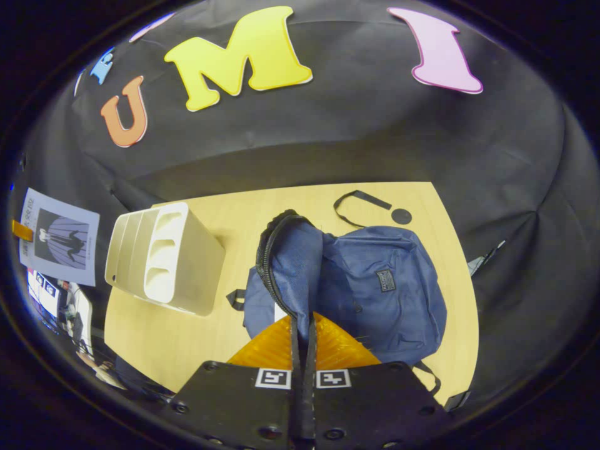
Distance between the wooden table at [180, 337] and the bookshelf at [168, 259] please
I need it in centimetres. Roughly is fine. Answer in JSON.
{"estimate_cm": 24}
I want to know how far the point at [229, 168] is from the camera. I need it in centimetres. Roughly is fine. Answer in JSON.
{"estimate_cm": 63}
Can you tell how far the bookshelf at [168, 259] is from the camera? I need it in centimetres. Roughly is fine. Answer in JSON.
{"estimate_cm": 37}
Find the distance between the blue schoolbag at [374, 287] and the camera. I need it in centimetres. Roughly is fine. Answer in JSON.
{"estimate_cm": 37}
What's the distance from my viewpoint to the wooden table at [180, 337]? I need it in centimetres. Roughly is fine. Answer in JSON.
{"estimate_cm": 39}
Work out how far the blue schoolbag at [374, 287] is from the point at [392, 210]. I need it in centimetres. Roughly is fine. Answer in JSON.
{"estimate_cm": 26}
